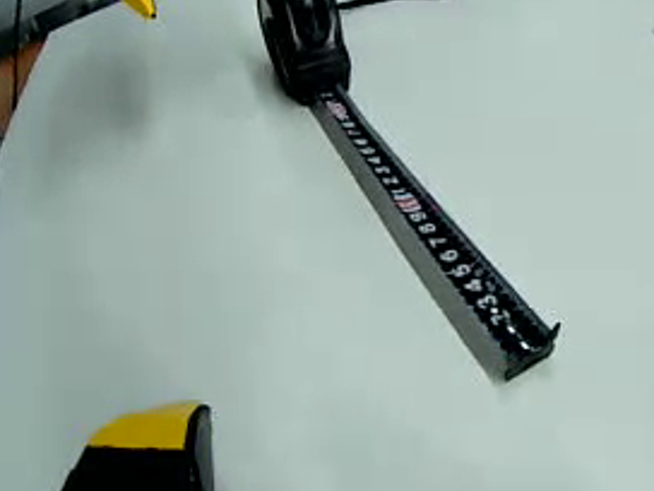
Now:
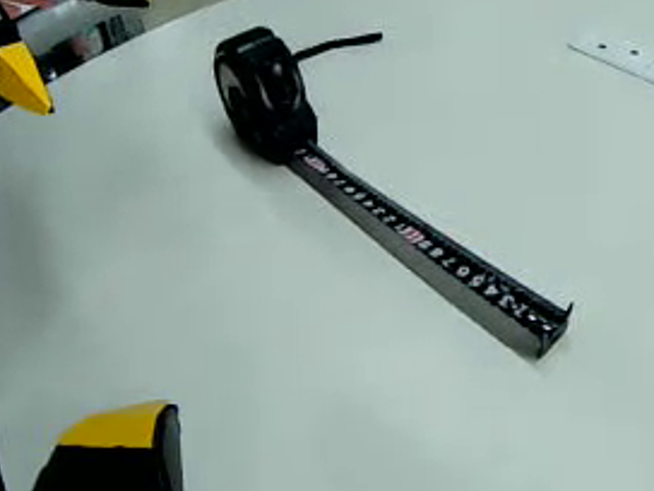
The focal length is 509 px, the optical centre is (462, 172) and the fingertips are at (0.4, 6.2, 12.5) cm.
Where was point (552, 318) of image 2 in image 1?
[534, 336]
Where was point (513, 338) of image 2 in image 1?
[483, 351]
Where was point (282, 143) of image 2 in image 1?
[308, 82]
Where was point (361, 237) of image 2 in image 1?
[358, 195]
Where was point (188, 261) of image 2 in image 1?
[183, 189]
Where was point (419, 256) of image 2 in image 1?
[407, 228]
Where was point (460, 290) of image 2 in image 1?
[439, 277]
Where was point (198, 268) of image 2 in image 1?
[189, 198]
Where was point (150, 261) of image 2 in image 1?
[149, 183]
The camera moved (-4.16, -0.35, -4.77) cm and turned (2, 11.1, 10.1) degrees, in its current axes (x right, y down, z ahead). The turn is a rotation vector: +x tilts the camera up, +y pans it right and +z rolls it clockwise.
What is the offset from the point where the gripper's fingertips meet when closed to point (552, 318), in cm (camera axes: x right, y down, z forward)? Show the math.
Match in image 1: (534, 336)
Lens distortion: small
With the camera's turn undone = (534, 336) rotated by (-2, -11.1, -10.1) degrees = (465, 347)
Shift in x = 465 − 552 = -87 px
Pixels from centre = 465 − 462 = 3 px
Depth = (focal length × move right − pixels from centre × move ahead) ÷ shift = (509 × (-4.16) − 3 × (-4.77)) ÷ (-87) = (-2117.44 − (-14.31)) ÷ (-87) = -2103.13 ÷ (-87) = 24.2 cm
Right of the camera ≈ 4.5 cm
Down from the camera ≈ 7.2 cm
From the fingertips = (right, down, depth) − fingertips = (4.5, 7.2, 24.2) − (0.4, 6.2, 12.5) = (4.1, 1.0, 11.7) cm
Is that point where the fingertips would close? no
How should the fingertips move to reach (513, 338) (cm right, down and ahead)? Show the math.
Match in image 1: (483, 351)
Lens distortion: small
With the camera's turn undone = (483, 351) rotated by (-2, -11.1, -10.1) degrees = (417, 374)
Shift in x = 417 − 513 = -96 px
Pixels from centre = 417 − 462 = -45 px
Depth = (focal length × move right − pixels from centre × move ahead) ÷ shift = (509 × (-4.16) − (-45) × (-4.77)) ÷ (-96) = (-2117.44 − 214.65) ÷ (-96) = -2332.09 ÷ (-96) = 24.3 cm
Right of the camera ≈ 2.5 cm
Down from the camera ≈ 8.3 cm
From the fingertips = (right, down, depth) − fingertips = (2.5, 8.3, 24.3) − (0.4, 6.2, 12.5) = (2.1, 2.1, 11.8) cm
Is that point where the fingertips would close? no
